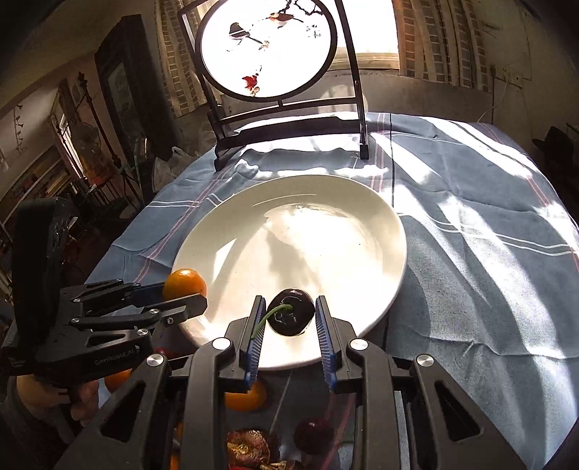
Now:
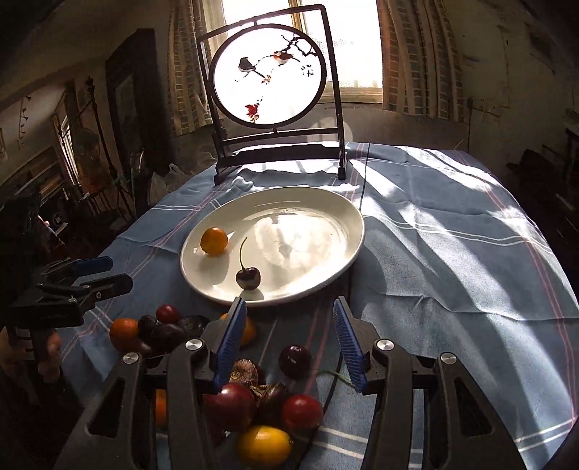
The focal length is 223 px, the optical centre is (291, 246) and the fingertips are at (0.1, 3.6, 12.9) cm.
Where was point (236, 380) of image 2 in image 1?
[245, 456]
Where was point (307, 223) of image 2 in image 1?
[327, 225]
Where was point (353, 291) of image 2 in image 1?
[389, 333]
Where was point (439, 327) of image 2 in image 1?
[486, 383]
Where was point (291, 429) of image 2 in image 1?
out of view
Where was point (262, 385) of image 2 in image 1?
[274, 463]
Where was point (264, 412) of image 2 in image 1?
out of view
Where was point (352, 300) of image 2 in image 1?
[388, 347]
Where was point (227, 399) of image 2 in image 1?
out of view
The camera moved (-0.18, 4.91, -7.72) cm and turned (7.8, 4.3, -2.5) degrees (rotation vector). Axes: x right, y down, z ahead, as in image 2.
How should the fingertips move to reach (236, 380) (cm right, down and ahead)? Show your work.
Same point in image 1: (245, 456)
Lens distortion: too large to triangulate
Depth ≈ 15.4 cm
Right of the camera ≈ -4.4 cm
Down from the camera ≈ 10.9 cm
Offset = (right, down, depth) - fingertips = (-4.4, 10.9, 15.4) - (0.1, 3.6, 12.9) = (-4.5, 7.3, 2.5) cm
Is that point where the fingertips would close? no
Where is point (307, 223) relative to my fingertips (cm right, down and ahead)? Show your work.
Same point in image 1: (327, 225)
Lens distortion: small
With the camera's turn undone = (327, 225) rotated by (-7.8, -4.3, 2.5) degrees = (310, 257)
Parallax in y = 257 - 223 = 34 px
Pixels from centre = 257 - 246 = 11 px
Depth = (focal length · move down - pixels from centre · move ahead) / parallax = (223 · 4.91 - 11 · (-7.72)) / 34 = (1094.93 - (-84.92)) / 34 = 1179.85 / 34 = 34.7 cm
Right of the camera = (x - centre x) · depth / focal length = (307 - 291) · 34.7 / 223 = 2.5 cm
Down from the camera = (y - centre y) · depth / focal length = (223 - 246) · 34.7 / 223 = -3.6 cm
Offset = (right, down, depth) - fingertips = (2.5, -3.6, 34.7) - (0.1, 3.6, 12.9) = (2.4, -7.2, 21.8) cm
Is that point where the fingertips would close? no
